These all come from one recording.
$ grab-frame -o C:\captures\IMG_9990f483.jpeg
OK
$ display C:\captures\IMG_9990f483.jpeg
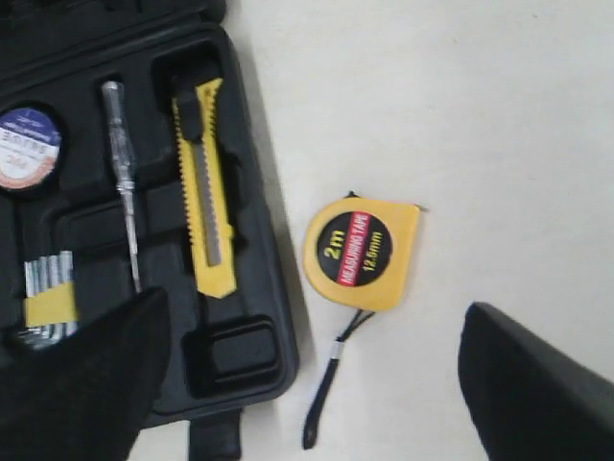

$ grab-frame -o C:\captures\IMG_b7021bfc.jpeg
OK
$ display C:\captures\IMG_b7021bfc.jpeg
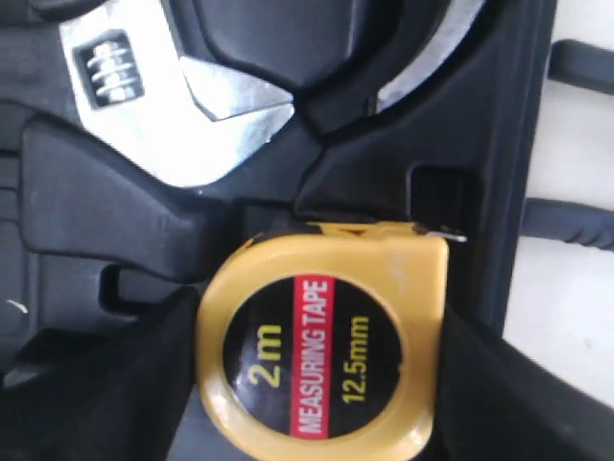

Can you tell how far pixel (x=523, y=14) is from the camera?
The camera is 0.110 metres from pixel (x=523, y=14).

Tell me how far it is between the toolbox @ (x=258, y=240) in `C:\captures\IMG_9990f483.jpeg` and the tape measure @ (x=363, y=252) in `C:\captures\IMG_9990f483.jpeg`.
It comes to 0.058 metres.

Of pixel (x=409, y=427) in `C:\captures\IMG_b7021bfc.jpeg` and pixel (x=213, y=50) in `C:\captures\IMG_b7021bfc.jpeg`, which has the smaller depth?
That's pixel (x=409, y=427) in `C:\captures\IMG_b7021bfc.jpeg`.

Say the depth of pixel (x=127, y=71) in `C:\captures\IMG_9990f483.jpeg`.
Roughly 0.290 metres from the viewpoint.

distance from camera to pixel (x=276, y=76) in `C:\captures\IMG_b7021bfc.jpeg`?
Looks like 0.116 metres.

